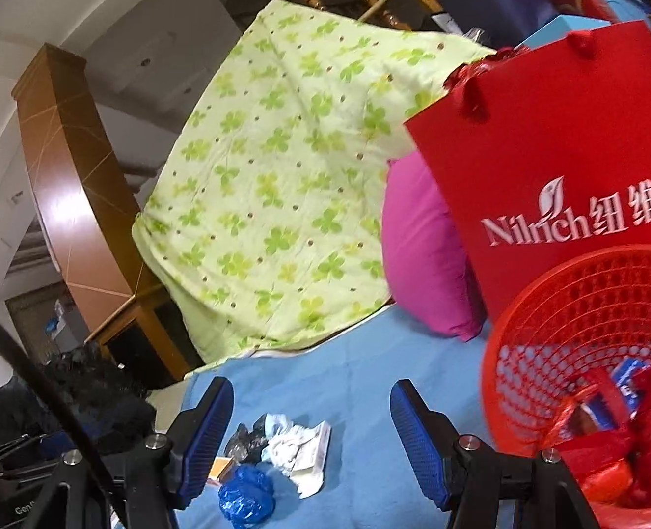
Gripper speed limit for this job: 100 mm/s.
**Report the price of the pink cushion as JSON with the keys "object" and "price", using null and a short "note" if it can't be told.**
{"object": "pink cushion", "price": null, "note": "The price can't be told from the photo."}

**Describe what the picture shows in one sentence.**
A robot gripper's two blue-padded fingers reach over a blue cloth holding a few crumpled pieces of trash, with a clover-patterned fabric, a pink cushion, a red paper bag and a red plastic basket around it.

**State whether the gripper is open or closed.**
It is open.

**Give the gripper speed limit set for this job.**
100 mm/s

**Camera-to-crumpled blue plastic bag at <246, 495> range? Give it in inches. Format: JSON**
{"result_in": 10.6}

